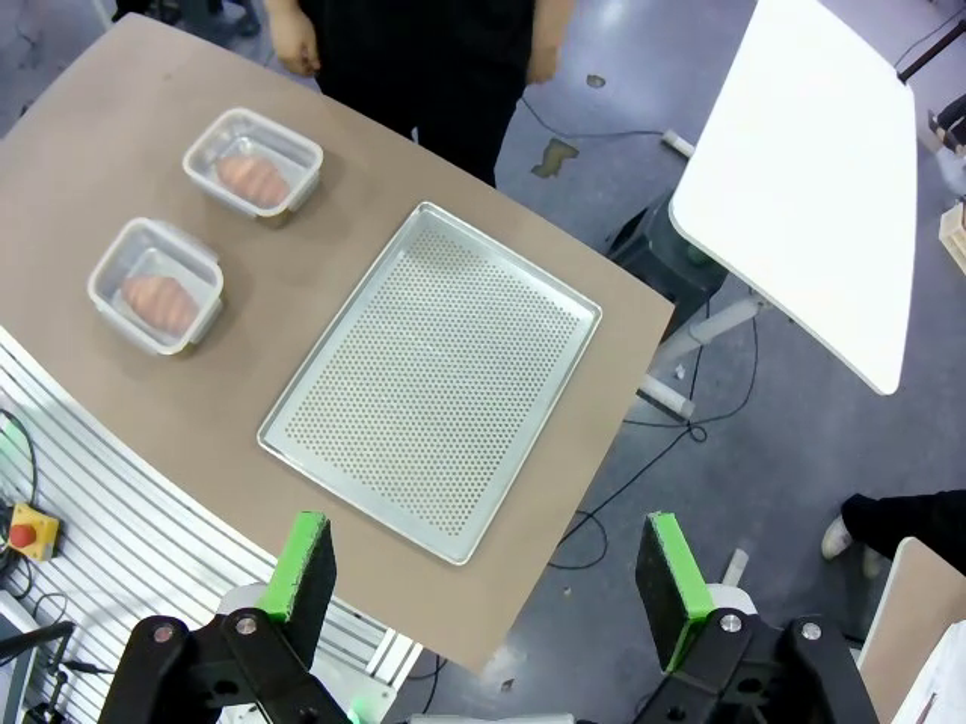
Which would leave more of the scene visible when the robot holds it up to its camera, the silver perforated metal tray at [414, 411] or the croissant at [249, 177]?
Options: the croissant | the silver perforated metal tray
the croissant
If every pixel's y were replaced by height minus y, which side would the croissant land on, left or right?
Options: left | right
left
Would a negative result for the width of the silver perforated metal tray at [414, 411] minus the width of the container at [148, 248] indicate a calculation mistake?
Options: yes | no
yes
